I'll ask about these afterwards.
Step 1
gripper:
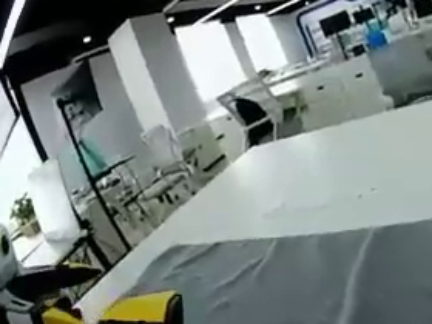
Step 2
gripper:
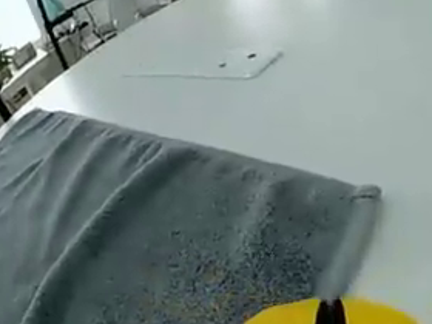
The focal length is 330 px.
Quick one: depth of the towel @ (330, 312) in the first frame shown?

379 millimeters

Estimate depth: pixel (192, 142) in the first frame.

4436 millimeters

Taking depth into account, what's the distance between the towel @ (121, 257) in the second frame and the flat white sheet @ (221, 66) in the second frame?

232 millimeters

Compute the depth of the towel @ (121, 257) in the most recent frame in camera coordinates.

191 millimeters

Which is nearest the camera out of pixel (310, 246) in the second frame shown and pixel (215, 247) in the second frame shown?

pixel (310, 246) in the second frame shown

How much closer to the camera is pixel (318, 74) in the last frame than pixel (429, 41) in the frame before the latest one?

1786 millimeters

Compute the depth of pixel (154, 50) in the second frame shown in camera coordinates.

539 millimeters

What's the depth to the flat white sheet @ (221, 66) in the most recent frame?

348 millimeters

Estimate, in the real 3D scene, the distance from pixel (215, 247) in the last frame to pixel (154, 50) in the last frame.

452 millimeters

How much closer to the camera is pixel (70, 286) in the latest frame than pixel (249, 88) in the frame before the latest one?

2943 millimeters

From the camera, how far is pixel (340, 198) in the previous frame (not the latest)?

654 millimeters

